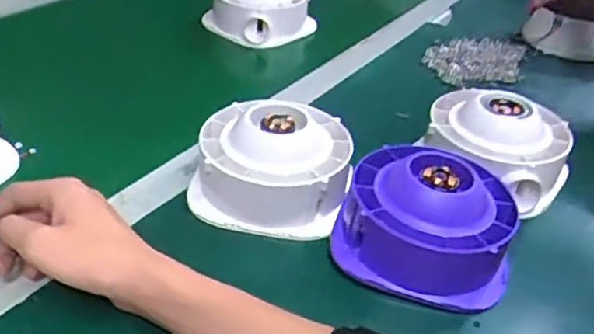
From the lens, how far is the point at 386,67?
2.585 ft

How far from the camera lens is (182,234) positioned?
49.5 centimetres

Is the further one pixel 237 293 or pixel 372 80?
pixel 372 80

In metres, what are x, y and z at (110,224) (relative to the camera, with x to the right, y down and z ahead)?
(-0.121, 0.037, 0.401)

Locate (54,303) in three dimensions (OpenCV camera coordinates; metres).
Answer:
(-0.164, 0.092, 0.417)

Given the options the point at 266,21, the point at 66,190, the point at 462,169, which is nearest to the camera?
the point at 66,190

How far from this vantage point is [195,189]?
52.5cm

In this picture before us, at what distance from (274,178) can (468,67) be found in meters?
0.385

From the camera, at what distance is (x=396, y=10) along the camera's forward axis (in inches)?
48.15

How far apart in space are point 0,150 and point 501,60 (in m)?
0.581

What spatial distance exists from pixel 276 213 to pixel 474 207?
15.8 cm

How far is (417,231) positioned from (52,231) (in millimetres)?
245

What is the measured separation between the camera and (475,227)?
447mm

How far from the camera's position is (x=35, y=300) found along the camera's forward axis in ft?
1.372

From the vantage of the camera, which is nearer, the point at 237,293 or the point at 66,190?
the point at 237,293

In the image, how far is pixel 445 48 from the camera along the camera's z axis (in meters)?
0.786

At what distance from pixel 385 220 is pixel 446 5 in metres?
0.586

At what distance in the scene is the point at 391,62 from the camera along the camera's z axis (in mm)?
784

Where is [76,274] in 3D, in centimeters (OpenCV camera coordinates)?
(-13.7, 6.7, 38.4)

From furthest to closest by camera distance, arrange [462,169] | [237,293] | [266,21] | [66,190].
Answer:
[266,21]
[462,169]
[66,190]
[237,293]

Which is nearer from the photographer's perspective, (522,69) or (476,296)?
(476,296)

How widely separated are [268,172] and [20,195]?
0.180 metres

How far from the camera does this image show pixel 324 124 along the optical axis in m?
0.546
